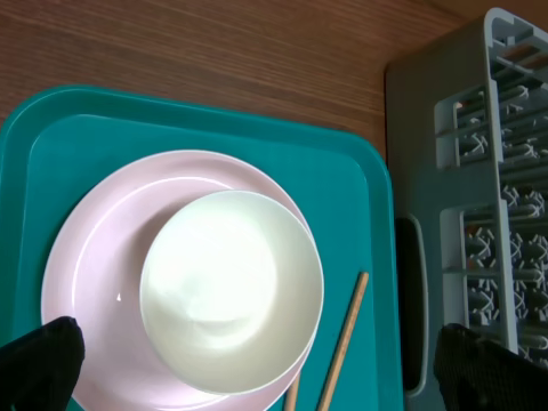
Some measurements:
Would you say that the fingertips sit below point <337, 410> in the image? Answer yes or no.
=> No.
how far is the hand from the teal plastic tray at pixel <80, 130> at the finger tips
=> The gap is 20.6 cm.
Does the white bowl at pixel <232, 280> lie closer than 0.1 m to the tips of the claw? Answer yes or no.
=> No
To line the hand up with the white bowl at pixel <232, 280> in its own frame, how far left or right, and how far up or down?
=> Move the gripper 2.0 cm to the left and 9.3 cm down.
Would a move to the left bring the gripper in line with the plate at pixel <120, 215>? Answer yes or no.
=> Yes
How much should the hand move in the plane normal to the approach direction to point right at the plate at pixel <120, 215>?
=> To line the gripper up with the plate at pixel <120, 215> in its own frame, it should move 8.9 cm to the left and 3.7 cm down.
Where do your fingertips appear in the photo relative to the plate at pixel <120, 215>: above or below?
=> The fingertips appear below the plate at pixel <120, 215> in the photo.
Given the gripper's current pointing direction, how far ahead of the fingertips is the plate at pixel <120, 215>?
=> 13.9 cm or so.
